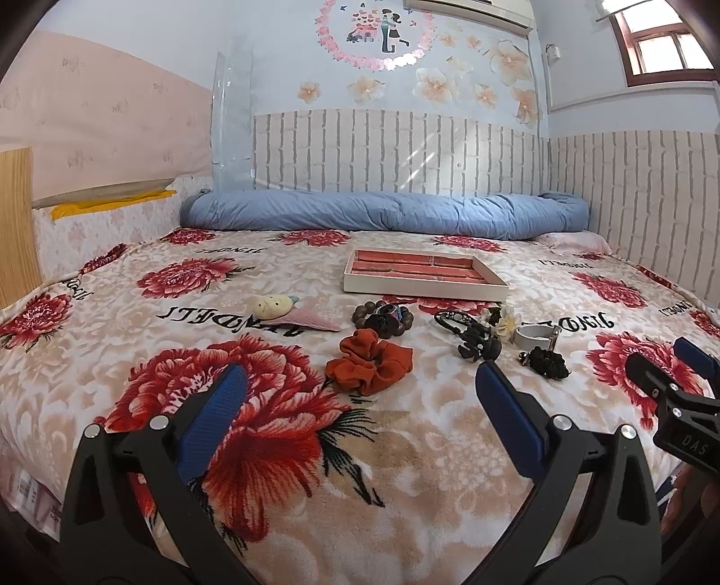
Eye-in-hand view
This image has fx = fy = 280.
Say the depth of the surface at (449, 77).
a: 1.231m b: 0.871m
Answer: a
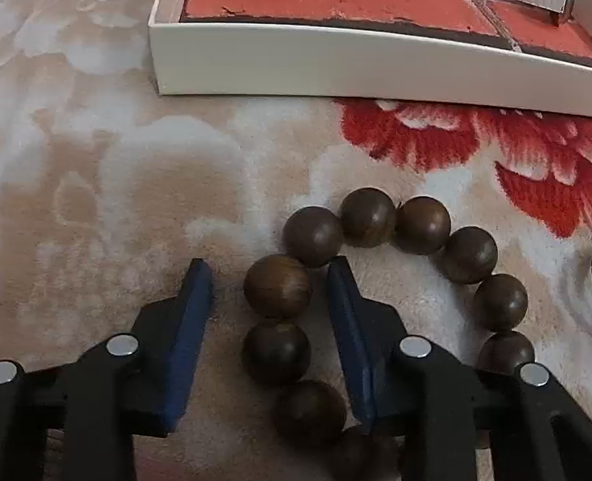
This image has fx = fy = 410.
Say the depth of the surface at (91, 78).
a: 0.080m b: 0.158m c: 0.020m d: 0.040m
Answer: b
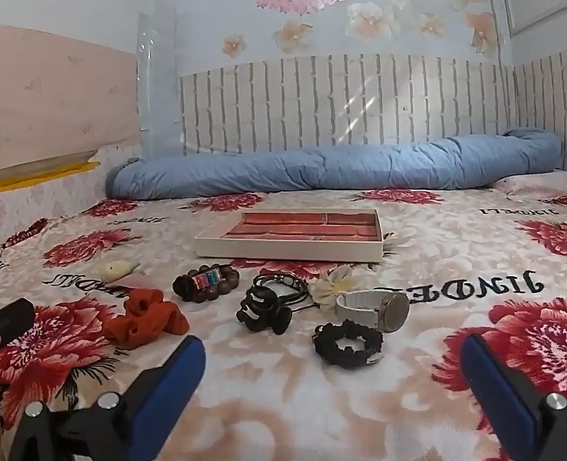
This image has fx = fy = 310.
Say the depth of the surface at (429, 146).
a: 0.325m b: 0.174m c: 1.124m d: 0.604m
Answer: c
